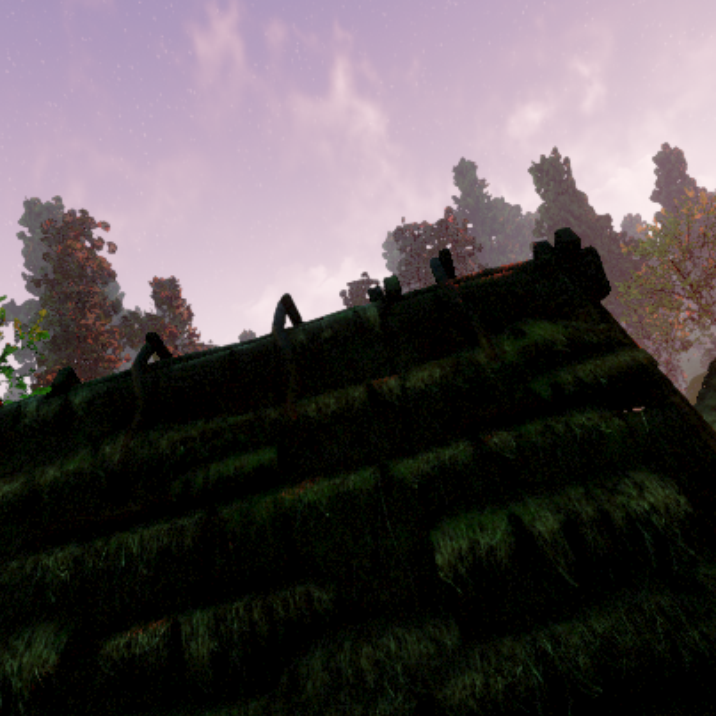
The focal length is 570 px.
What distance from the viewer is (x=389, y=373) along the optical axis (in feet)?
18.6

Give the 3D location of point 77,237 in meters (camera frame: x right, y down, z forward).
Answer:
(-37.42, -16.39, 76.53)

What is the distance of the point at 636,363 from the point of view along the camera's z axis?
4622 mm

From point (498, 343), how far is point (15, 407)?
5452 mm

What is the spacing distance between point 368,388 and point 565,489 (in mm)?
2196

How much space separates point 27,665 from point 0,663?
231 millimetres

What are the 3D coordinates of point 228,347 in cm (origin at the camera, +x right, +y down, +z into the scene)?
(-151, -14, 674)

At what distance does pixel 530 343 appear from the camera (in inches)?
206

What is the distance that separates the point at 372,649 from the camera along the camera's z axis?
11.3 feet

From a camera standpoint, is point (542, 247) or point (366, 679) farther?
point (542, 247)

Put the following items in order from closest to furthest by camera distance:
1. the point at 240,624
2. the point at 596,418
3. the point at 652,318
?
the point at 240,624, the point at 596,418, the point at 652,318

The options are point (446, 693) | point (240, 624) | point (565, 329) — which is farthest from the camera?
point (565, 329)

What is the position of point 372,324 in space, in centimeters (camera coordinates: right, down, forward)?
(17, -38, 618)

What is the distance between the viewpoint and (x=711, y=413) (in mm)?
26064

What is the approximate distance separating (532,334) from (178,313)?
7346 cm

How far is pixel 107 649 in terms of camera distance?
4.02m

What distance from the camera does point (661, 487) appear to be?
3.73 m

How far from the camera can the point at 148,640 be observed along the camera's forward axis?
13.0 feet

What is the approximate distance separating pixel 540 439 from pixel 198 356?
4119 millimetres

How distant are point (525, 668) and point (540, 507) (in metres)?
1.03

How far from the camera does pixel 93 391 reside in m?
6.56

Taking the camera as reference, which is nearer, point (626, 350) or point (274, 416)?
point (626, 350)
